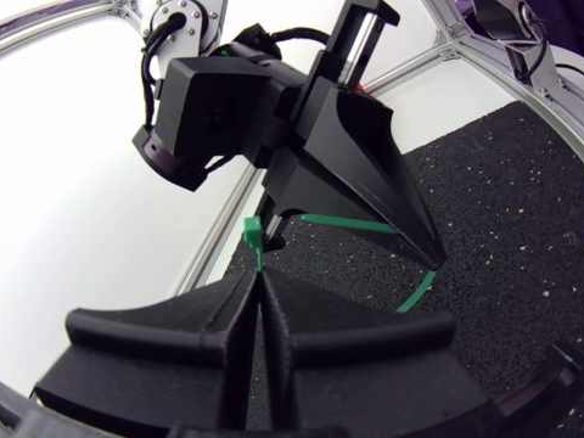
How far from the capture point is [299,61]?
70.0cm

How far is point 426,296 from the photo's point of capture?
0.766ft

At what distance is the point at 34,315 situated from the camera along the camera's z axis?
0.959 ft

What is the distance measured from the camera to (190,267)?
57.8 centimetres

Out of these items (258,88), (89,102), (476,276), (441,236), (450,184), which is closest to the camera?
(258,88)

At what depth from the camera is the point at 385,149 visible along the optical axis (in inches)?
5.11

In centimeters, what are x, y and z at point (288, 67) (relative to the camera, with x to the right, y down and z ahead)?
(0.0, -9.1, 14.8)

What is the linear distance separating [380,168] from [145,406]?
104mm

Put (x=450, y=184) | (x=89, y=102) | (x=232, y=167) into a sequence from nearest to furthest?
(x=450, y=184) < (x=89, y=102) < (x=232, y=167)

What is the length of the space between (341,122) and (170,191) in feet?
1.98

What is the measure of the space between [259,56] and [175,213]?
1.736 feet

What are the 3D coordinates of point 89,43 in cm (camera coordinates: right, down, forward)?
(-54.7, -48.2, 48.8)

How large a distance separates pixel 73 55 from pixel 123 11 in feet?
0.94

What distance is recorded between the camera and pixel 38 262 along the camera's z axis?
1.071 feet

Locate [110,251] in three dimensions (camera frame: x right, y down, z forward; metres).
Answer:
(-0.354, 0.071, 0.456)

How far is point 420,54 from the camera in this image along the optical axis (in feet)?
1.94

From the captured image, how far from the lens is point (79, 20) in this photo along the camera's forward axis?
0.46m

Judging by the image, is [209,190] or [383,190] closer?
[383,190]

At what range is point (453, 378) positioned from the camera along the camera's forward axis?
0.110 feet

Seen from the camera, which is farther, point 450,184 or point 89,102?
point 89,102

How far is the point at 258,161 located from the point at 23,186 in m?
0.51

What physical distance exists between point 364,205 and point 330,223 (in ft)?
0.06
